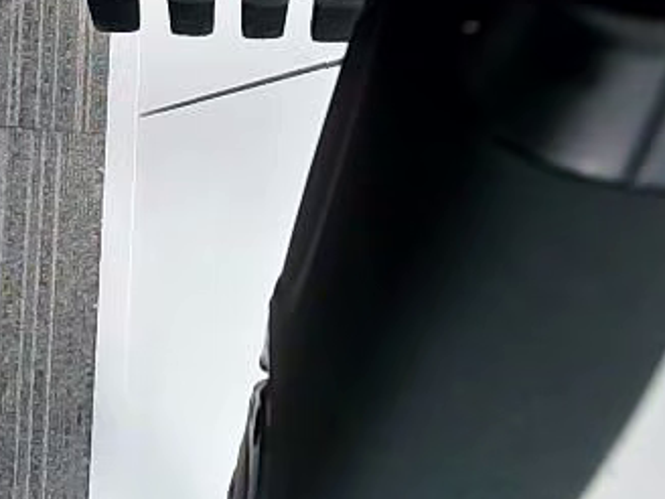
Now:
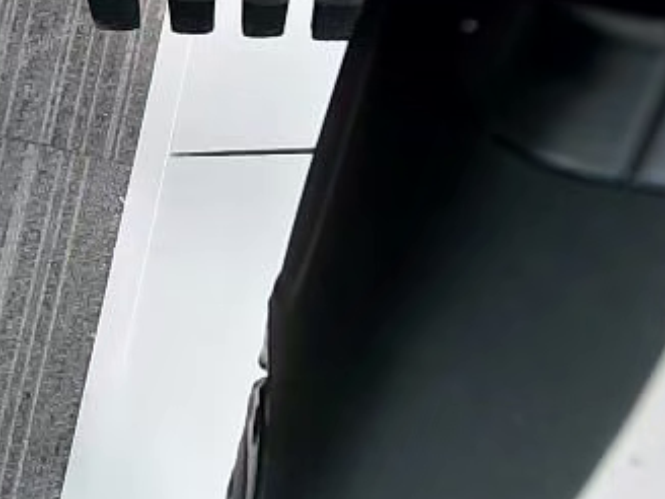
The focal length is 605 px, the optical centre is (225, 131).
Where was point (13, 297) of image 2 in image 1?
[8, 281]
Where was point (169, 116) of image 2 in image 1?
[132, 78]
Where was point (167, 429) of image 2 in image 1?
[177, 376]
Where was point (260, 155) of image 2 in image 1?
[223, 95]
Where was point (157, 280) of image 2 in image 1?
[146, 240]
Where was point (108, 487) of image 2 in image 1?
[132, 444]
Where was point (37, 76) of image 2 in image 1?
out of view
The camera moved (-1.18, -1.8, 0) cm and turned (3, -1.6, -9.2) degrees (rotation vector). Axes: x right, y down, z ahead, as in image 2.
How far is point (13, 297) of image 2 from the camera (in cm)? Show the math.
Match in image 1: (8, 281)
Lens distortion: small
With the camera's turn undone = (8, 281) rotated by (-3, 1.6, 9.2) degrees = (0, 278)
Shift in y = 278 - 297 = -19 px
Pixels from centre = 278 - 131 = 147 px
Depth = (focal length · move down - pixels from centre · move ahead) / shift = (605 · (-1.8) - 147 · 0) / (-19) = (-1089 - 0) / (-19) = -1089 / (-19) = 57.3 cm
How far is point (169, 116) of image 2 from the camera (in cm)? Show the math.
Match in image 1: (132, 78)
Lens distortion: small
With the camera's turn undone = (132, 78) rotated by (-3, 1.6, 9.2) degrees = (157, 97)
Shift in y = 97 - 116 = -19 px
Pixels from centre = 97 - 131 = -34 px
Depth = (focal length · move down - pixels from centre · move ahead) / shift = (605 · (-1.8) - (-34) · 0) / (-19) = (-1089 - 0) / (-19) = -1089 / (-19) = 57.3 cm
